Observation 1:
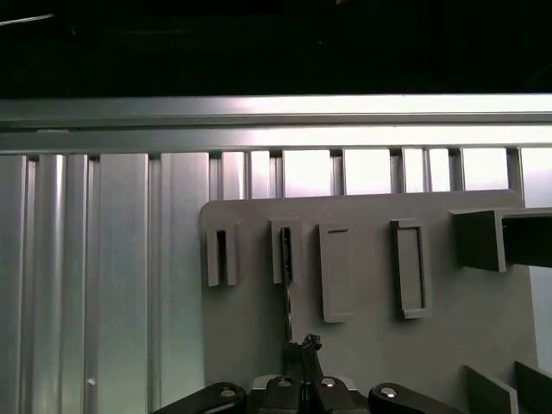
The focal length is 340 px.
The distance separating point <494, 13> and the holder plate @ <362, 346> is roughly 117.0 cm.
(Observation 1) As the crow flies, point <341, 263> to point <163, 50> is 96.3 cm.
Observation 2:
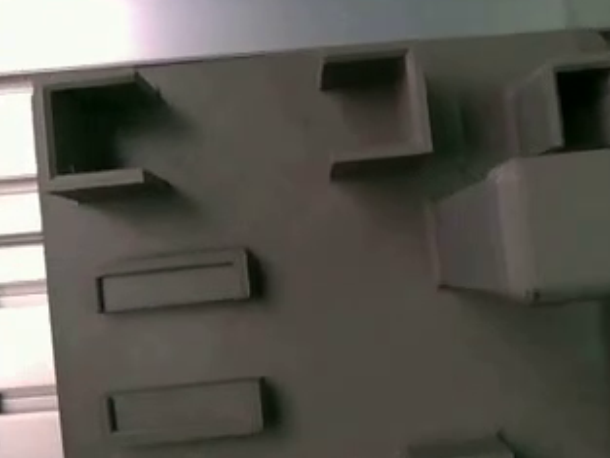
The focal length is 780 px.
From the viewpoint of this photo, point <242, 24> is 29.4 cm away.
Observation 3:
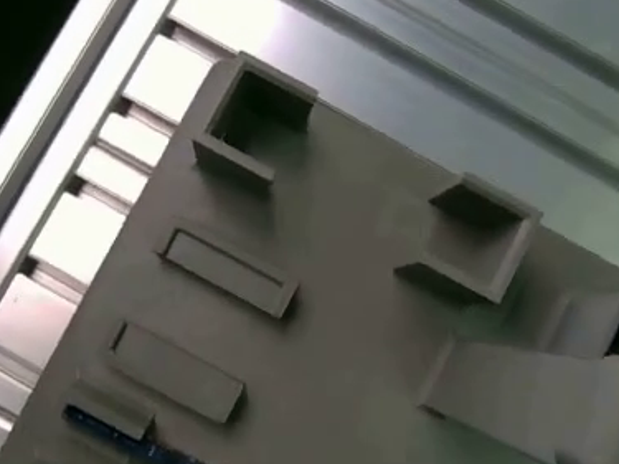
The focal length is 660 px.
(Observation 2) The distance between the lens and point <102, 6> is 29.5 cm.
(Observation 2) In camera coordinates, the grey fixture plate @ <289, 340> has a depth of 28.4 cm.
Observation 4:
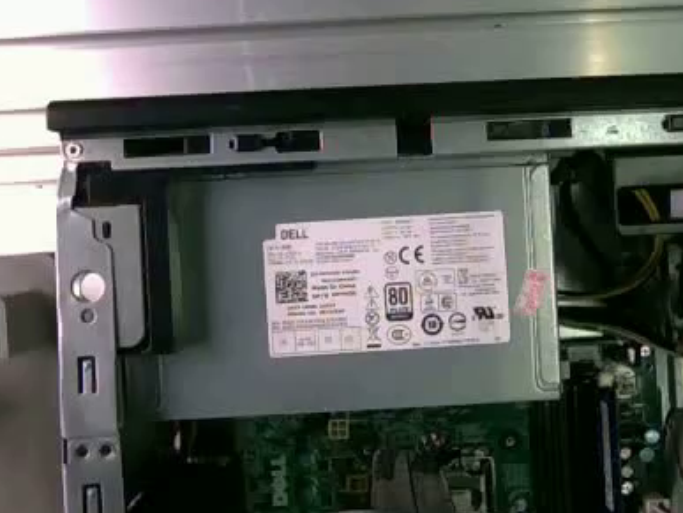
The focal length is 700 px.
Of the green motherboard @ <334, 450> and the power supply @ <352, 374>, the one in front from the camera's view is the power supply.
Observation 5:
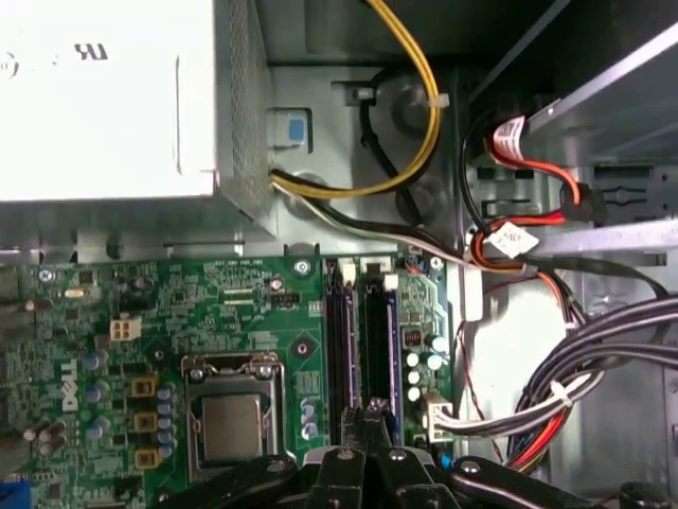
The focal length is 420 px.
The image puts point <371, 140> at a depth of 23.8 cm.
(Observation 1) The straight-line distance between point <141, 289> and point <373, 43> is 99.8 cm.
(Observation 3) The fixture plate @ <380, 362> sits 27.2 cm from the camera.
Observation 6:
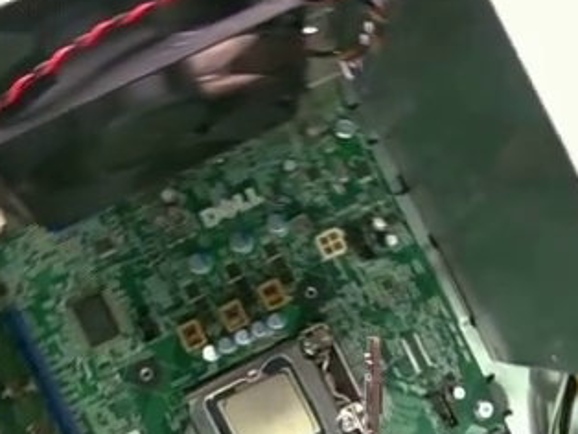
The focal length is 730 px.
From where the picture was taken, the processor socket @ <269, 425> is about 28.9 cm away.
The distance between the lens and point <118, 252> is 30.4 cm.
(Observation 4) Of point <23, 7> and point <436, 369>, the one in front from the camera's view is point <436, 369>.
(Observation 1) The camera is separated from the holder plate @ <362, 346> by 21.0 cm.
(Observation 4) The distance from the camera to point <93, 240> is 21.3 cm.
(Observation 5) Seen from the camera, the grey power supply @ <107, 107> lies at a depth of 8.2 cm.
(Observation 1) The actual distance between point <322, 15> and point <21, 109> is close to 95.7 cm.
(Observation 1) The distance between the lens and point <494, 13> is 98.1 cm.
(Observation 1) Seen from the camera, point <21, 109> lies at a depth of 21.9 cm.
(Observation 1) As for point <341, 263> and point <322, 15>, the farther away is point <322, 15>.
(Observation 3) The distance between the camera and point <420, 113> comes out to 29.1 cm.
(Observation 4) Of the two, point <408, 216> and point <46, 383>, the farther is point <46, 383>.
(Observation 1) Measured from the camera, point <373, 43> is 97.6 cm away.
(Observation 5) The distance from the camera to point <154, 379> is 21.3 cm.
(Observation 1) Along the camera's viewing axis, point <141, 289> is 21.5 cm out.
